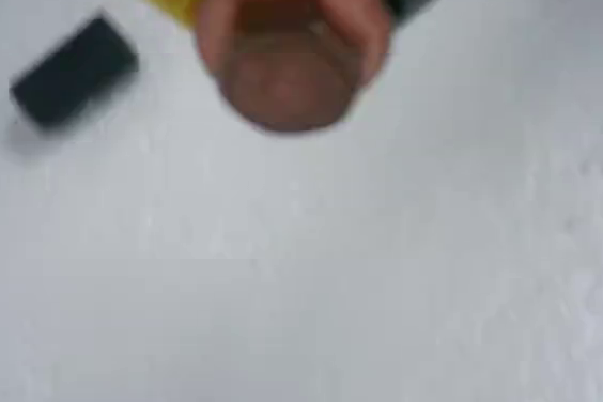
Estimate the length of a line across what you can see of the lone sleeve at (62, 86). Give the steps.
Real span ≈ 6.5 cm
Edge pixels: (26, 115), (124, 39)
Span in pixels = sqrt((124 - 26)^2 + (115 - 39)^2) = 124 px
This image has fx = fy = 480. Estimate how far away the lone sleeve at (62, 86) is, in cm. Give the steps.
Distance from the camera = focal length * real span / span in pixels = 480 * 6.5 / 124 = 25.2 cm
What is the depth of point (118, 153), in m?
0.28
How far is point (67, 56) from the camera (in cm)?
26.1
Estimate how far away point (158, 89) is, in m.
0.28
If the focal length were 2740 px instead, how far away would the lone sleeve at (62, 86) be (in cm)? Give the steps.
Distance from the camera = focal length * real span / span in pixels = 2740 * 6.5 / 124 = 143.6 cm
